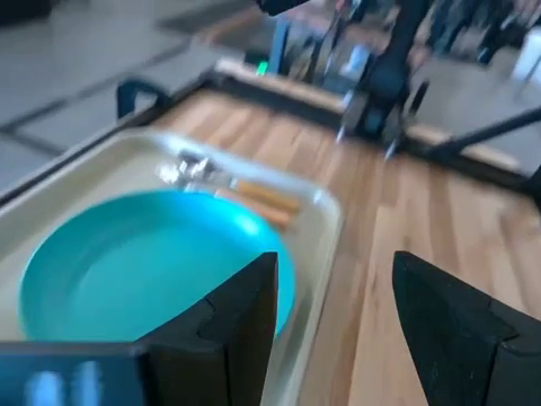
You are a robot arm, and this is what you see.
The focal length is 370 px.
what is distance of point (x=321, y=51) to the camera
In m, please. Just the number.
2.297
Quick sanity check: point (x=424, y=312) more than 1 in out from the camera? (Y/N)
Y.
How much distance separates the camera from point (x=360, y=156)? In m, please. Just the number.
0.708
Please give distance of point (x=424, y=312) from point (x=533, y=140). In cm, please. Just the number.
340.5
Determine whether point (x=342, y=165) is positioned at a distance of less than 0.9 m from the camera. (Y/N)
Y.
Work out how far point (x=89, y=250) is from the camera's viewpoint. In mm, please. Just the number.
401
